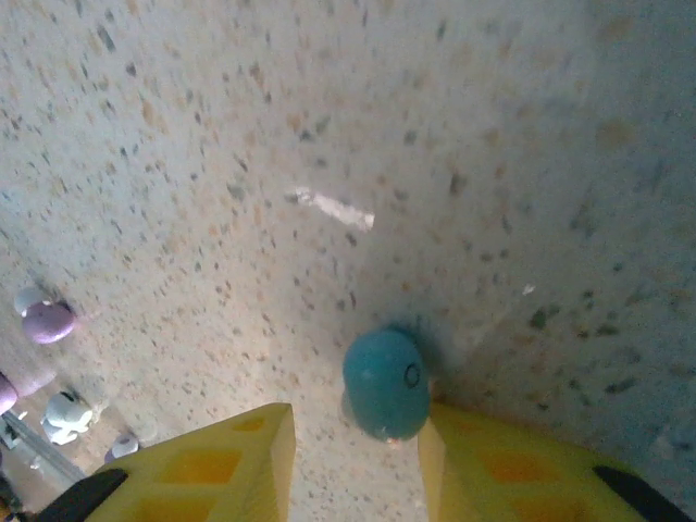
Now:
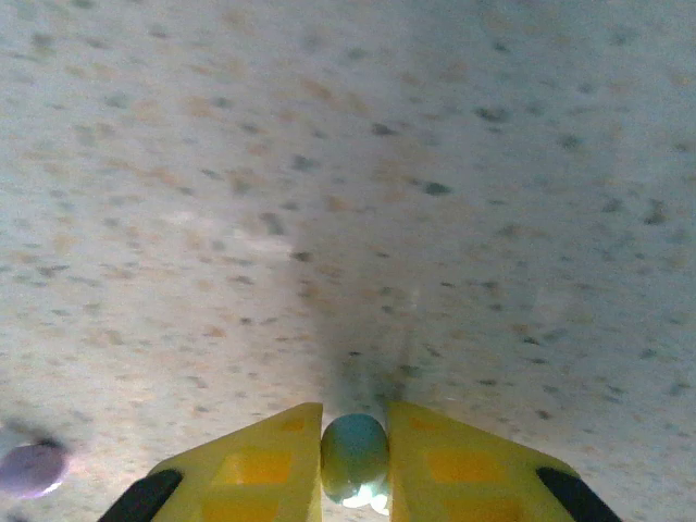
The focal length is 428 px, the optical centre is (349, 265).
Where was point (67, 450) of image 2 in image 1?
[75, 312]
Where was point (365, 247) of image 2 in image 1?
[163, 48]
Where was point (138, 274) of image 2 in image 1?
[56, 115]
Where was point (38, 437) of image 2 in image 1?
[56, 298]
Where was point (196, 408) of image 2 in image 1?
[124, 257]
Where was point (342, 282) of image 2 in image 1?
[161, 93]
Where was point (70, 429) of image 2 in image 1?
[69, 289]
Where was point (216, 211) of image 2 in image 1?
[74, 35]
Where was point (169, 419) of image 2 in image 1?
[114, 272]
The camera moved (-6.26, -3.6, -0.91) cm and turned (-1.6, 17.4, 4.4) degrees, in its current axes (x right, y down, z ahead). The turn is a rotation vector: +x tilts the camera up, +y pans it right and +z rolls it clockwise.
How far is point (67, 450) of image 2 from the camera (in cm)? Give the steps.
In image 1: (75, 312)
Lens distortion: small
Without the rotation = (75, 312) rotated by (1.6, -17.4, -4.4) degrees = (-153, 346)
Parallax in x = -153 - 67 = -220 px
Pixels from centre = -153 - 349 = -502 px
Depth = (focal length × move right - pixels from centre × move ahead) / parallax = (428 × (-6.26) - (-502) × (-0.91)) / (-220) = (-2679.28 - 456.82) / (-220) = -3136.1 / (-220) = 14.3 cm
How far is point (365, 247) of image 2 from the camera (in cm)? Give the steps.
In image 1: (163, 48)
Lens distortion: small
Without the rotation = (163, 48) rotated by (1.6, -17.4, -4.4) degrees = (-50, 6)
Parallax in x = -50 - 365 = -415 px
Pixels from centre = -50 - 349 = -399 px
Depth = (focal length × move right - pixels from centre × move ahead) / parallax = (428 × (-6.26) - (-399) × (-0.91)) / (-415) = (-2679.28 - 363.09) / (-415) = -3042.37 / (-415) = 7.3 cm
